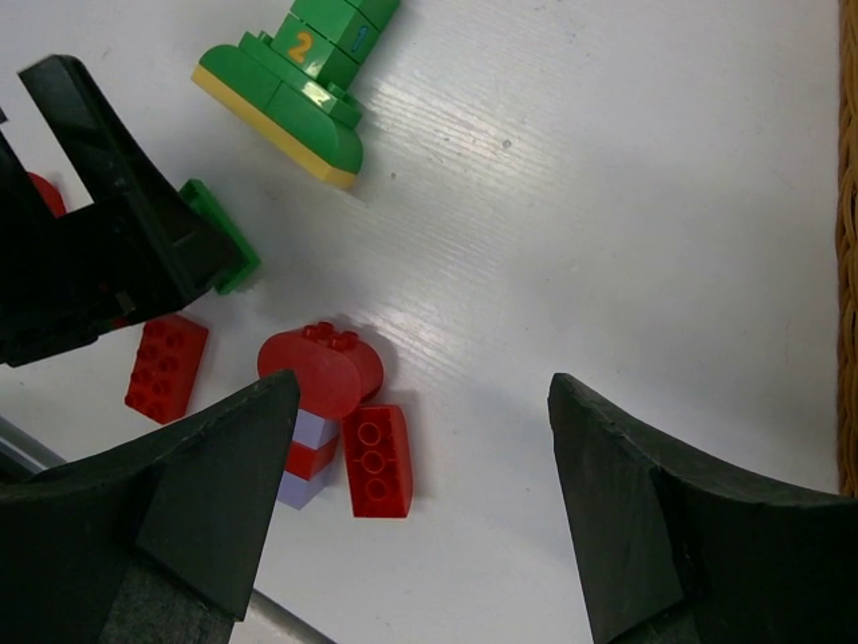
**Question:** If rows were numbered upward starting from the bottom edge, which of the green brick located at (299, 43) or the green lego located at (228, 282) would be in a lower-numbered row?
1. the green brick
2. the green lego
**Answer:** 2.

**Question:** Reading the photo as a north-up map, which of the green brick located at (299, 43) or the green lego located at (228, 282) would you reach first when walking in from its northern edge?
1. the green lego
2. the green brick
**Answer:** 2.

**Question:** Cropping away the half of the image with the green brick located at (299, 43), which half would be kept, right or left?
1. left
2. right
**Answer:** 2.

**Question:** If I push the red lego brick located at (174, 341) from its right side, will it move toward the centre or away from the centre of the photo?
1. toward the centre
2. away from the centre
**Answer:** 2.

